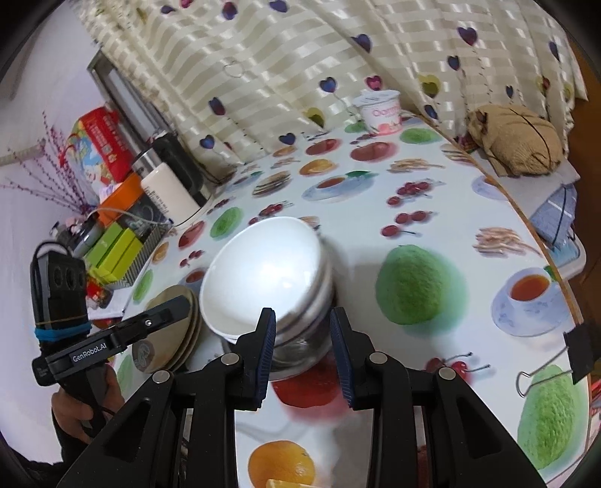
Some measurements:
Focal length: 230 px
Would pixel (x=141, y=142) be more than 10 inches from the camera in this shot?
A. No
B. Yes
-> B. Yes
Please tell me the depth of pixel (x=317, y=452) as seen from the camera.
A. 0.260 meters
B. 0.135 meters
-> B. 0.135 meters
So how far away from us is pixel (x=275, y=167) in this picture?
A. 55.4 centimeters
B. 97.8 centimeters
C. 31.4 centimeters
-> A. 55.4 centimeters
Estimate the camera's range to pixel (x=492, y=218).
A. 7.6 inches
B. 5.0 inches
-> A. 7.6 inches
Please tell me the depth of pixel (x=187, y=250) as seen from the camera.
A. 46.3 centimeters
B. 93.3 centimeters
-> A. 46.3 centimeters
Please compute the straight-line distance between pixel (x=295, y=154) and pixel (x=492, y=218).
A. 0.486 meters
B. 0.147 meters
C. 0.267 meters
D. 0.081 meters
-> A. 0.486 meters
